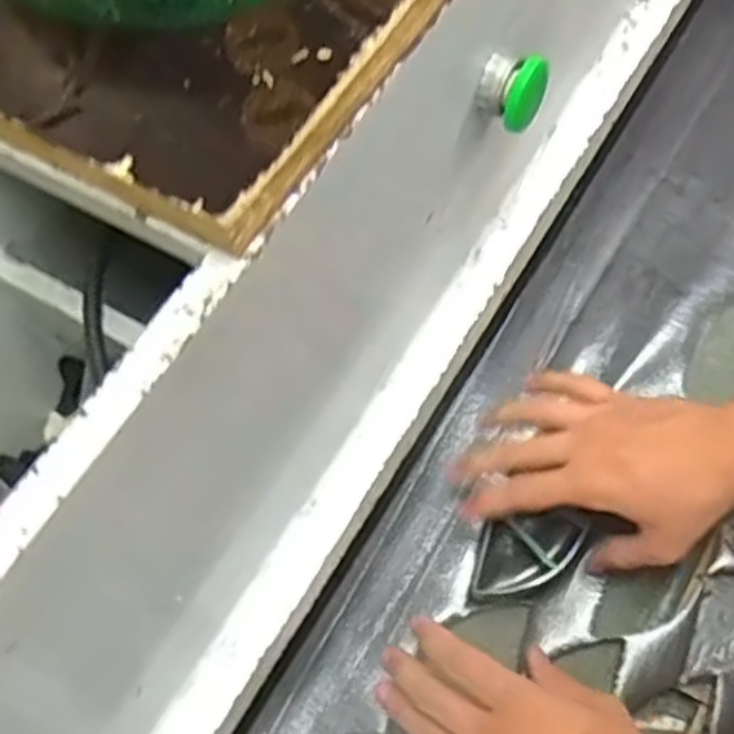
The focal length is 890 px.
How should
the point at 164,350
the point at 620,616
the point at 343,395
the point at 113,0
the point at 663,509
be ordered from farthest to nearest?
the point at 343,395 → the point at 620,616 → the point at 663,509 → the point at 113,0 → the point at 164,350

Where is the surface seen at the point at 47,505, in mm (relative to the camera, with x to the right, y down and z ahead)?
(-101, 45, 304)

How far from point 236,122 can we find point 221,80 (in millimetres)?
23

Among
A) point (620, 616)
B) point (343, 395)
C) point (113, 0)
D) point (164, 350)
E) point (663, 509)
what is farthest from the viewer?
point (343, 395)

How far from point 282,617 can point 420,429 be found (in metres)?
0.13

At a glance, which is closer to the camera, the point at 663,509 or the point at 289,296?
the point at 663,509

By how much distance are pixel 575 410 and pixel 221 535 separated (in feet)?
0.78

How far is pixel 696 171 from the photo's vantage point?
0.65 m

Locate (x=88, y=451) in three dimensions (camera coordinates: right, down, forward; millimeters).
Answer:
(-90, 28, 311)

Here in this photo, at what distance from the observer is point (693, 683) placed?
50.4 cm

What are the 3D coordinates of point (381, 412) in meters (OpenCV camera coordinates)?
(0.010, 0.027, 0.517)

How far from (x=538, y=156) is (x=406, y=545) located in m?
0.27

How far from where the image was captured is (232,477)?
58.3cm

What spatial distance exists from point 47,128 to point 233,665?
0.898 feet

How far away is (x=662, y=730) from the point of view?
20.32 inches

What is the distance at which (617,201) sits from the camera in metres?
0.65

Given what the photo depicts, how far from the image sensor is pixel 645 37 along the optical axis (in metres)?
0.62

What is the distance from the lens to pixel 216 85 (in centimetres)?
35.5

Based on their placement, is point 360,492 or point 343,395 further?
point 343,395

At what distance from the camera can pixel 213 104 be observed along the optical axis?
1.155 ft

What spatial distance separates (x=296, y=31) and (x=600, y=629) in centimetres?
37.3

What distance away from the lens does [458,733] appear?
0.46m

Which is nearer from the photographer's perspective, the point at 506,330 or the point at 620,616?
the point at 620,616
